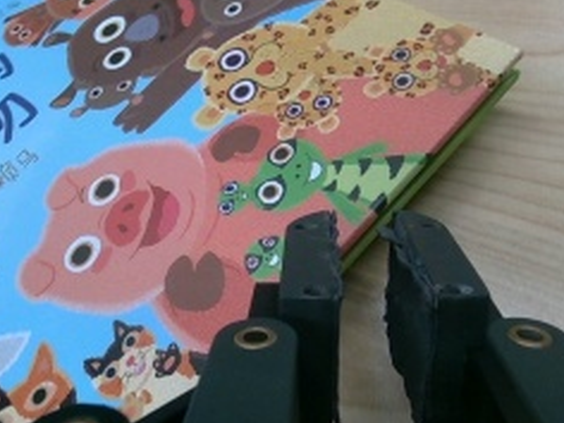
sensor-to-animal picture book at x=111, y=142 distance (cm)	16.1
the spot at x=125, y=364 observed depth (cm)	10.2
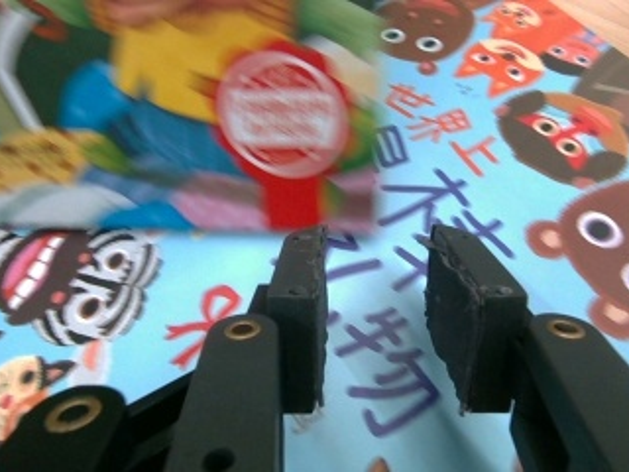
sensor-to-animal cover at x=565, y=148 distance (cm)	13.6
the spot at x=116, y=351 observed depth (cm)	11.9
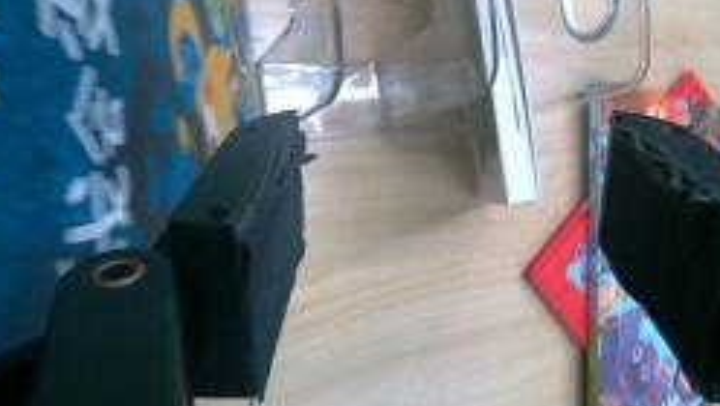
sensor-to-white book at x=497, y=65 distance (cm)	28.7
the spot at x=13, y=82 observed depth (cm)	10.4
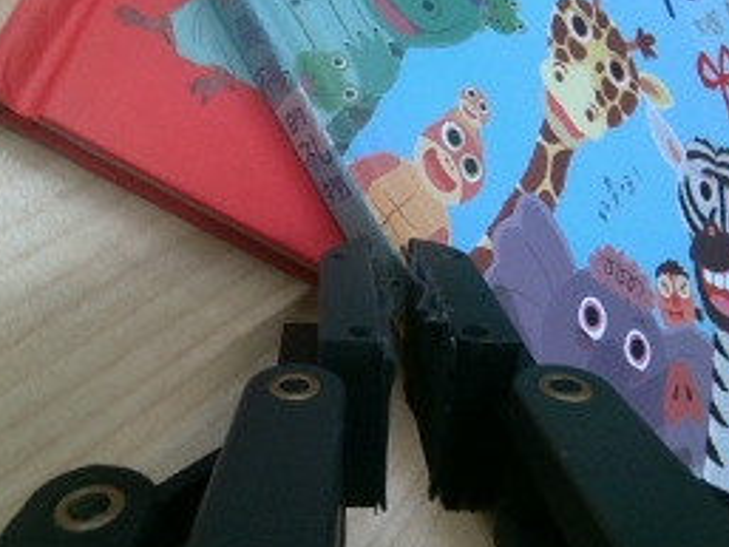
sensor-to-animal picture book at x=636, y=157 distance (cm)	16.6
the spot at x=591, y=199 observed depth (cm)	14.6
